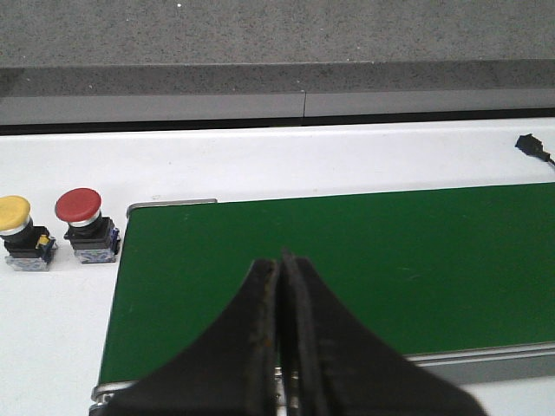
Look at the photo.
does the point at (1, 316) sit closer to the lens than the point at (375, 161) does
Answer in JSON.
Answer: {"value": true}
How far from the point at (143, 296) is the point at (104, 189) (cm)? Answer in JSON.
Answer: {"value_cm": 20.6}
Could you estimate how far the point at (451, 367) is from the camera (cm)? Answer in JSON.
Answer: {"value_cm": 31.3}
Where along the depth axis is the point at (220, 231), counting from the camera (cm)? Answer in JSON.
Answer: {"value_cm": 36.4}
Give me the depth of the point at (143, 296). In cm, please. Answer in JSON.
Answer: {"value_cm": 32.1}
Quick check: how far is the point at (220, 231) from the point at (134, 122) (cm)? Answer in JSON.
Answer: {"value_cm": 26.5}
